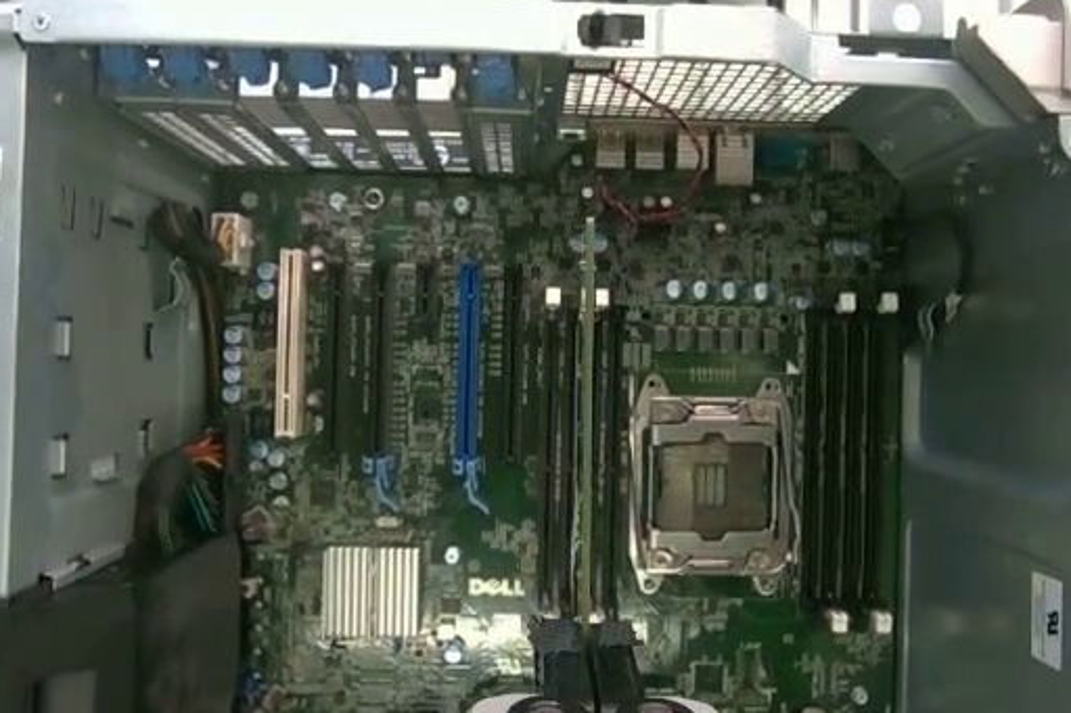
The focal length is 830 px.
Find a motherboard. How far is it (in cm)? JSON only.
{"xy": [523, 402], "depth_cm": 39.1}
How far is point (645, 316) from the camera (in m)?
0.393
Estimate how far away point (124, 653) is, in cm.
26.7
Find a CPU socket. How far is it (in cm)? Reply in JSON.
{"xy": [714, 486], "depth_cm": 39.0}
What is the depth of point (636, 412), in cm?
39.0
